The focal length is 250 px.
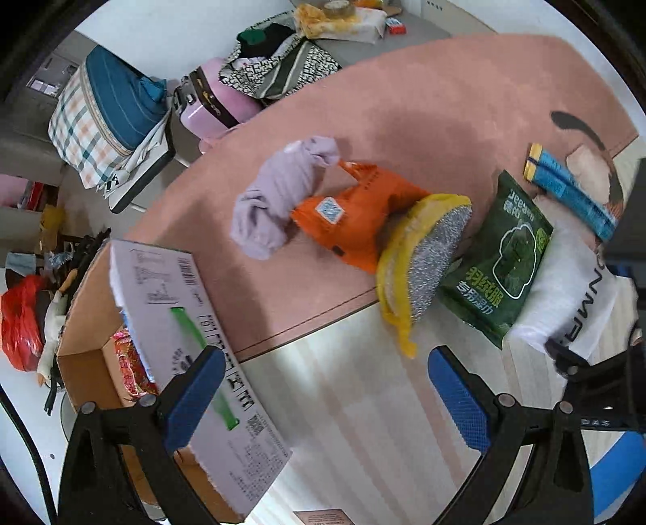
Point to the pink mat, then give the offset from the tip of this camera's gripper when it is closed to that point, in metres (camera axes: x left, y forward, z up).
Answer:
(444, 92), offset (-0.126, 0.055, 0.227)

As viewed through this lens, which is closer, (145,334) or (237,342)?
(145,334)

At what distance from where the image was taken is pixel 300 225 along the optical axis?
6.89 inches

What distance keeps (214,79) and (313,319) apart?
813mm

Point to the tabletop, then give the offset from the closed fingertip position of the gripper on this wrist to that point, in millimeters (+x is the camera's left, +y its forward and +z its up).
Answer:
(330,403), offset (-5, 75, -84)

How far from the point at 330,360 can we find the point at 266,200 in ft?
0.472

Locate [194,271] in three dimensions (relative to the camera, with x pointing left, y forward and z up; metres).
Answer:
(0.140, 0.239, 0.004)

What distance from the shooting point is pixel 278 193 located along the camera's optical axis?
0.603 ft

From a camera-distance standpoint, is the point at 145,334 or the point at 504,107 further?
the point at 504,107

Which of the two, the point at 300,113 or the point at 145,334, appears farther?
the point at 300,113

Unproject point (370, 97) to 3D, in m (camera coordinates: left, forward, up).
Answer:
(-0.046, 0.204, 0.182)

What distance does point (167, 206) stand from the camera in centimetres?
25.9

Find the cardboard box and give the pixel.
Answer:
(86, 322)

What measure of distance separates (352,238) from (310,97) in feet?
0.590

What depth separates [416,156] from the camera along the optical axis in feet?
0.636

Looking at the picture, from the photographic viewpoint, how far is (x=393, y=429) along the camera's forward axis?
19.1 cm

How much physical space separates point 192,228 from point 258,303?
0.120 metres

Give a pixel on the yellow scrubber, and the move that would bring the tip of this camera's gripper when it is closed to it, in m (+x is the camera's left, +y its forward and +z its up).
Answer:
[420, 259], offset (-0.062, 0.019, 0.045)

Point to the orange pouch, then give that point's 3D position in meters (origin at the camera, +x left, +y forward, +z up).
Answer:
[355,219], at (-0.020, 0.157, 0.036)

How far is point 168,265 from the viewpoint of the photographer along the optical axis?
0.666 feet

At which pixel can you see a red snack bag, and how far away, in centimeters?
(129,363), 23.0 centimeters

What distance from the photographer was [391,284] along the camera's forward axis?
158 millimetres

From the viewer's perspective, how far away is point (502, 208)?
15.4cm
